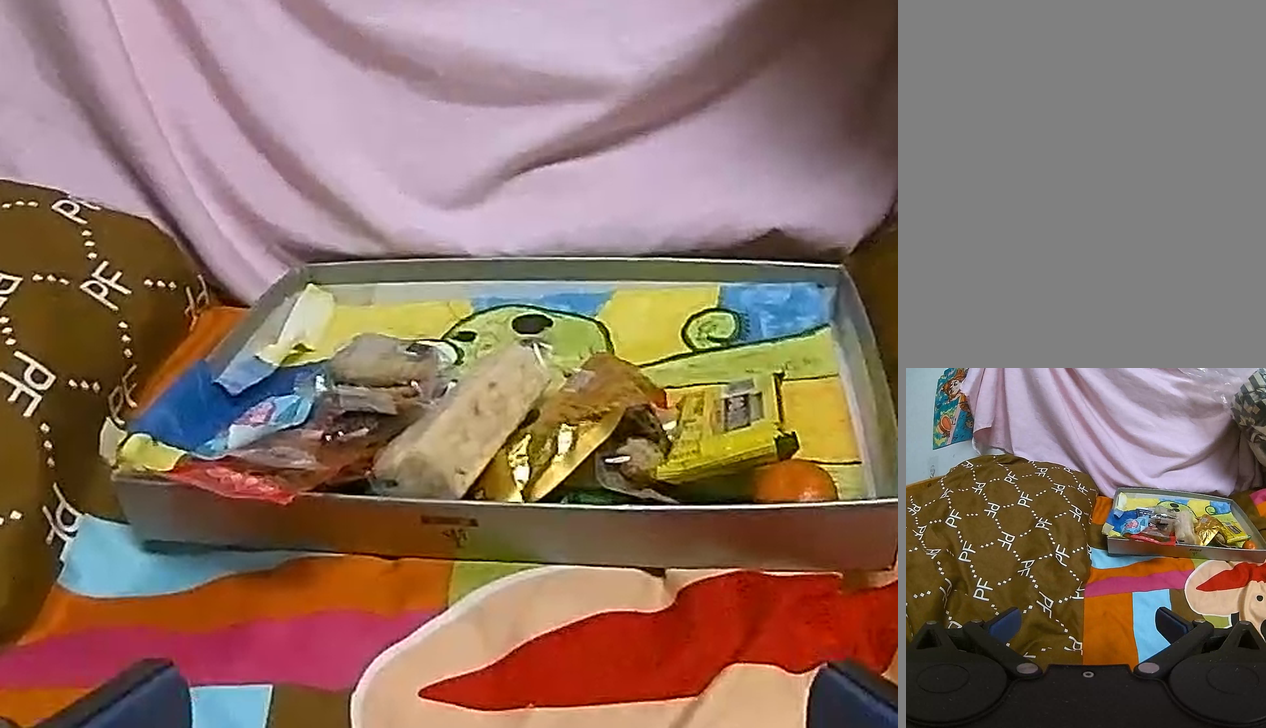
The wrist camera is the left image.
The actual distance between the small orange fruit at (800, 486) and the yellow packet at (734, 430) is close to 4 cm.
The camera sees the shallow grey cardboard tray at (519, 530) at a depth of 38 cm.
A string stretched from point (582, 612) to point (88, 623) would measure 22 cm.
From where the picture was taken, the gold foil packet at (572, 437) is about 41 cm away.
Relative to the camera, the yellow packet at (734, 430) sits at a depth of 39 cm.
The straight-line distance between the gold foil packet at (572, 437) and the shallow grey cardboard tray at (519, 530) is 5 cm.
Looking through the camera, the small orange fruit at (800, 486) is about 36 cm away.
